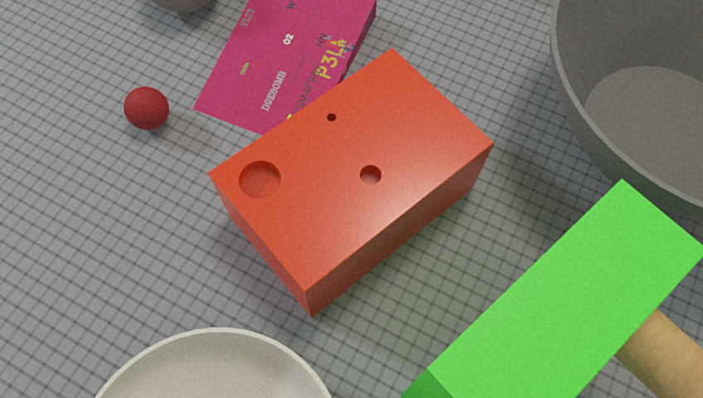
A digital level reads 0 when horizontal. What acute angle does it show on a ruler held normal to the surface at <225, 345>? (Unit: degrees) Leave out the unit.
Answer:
30
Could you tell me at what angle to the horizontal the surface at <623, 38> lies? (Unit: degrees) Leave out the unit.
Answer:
56
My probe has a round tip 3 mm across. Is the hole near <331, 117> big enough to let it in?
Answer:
Yes.
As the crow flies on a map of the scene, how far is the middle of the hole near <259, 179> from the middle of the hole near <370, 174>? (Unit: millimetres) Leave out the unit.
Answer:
59
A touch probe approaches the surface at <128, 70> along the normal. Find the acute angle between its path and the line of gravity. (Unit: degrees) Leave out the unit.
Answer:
0
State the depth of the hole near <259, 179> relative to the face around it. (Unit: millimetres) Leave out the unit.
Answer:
8
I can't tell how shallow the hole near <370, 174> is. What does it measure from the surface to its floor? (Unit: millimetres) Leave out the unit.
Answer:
9
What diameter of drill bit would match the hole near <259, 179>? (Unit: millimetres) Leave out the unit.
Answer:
23
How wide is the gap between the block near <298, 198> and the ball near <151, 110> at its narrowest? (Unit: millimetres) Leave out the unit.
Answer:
76
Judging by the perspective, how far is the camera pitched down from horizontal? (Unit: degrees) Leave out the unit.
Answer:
66
